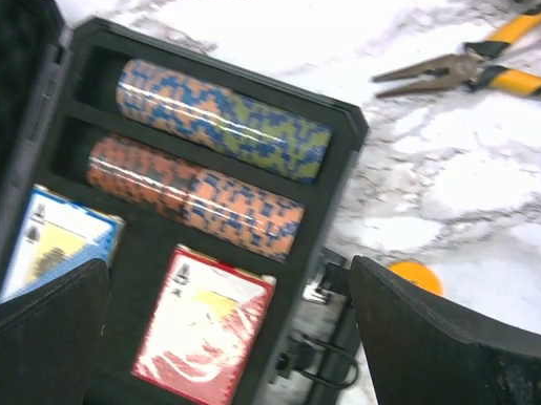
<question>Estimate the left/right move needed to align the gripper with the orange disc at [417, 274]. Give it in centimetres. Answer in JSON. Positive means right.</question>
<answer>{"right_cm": 13.3}</answer>
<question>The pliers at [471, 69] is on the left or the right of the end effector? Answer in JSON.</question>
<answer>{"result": "right"}</answer>
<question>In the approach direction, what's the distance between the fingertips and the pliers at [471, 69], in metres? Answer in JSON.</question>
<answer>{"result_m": 0.178}</answer>
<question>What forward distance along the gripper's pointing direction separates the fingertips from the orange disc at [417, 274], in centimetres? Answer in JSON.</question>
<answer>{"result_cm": 7.9}</answer>
